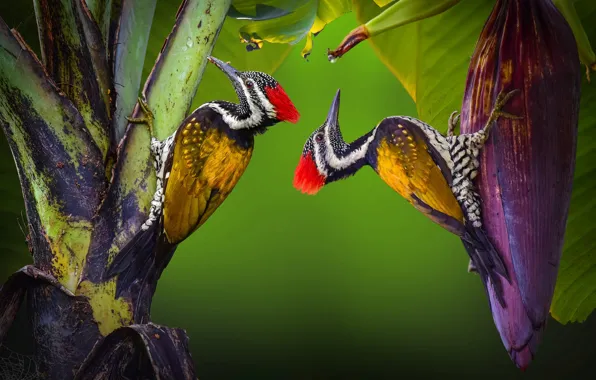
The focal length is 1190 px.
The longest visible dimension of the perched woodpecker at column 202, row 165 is 0.3m.
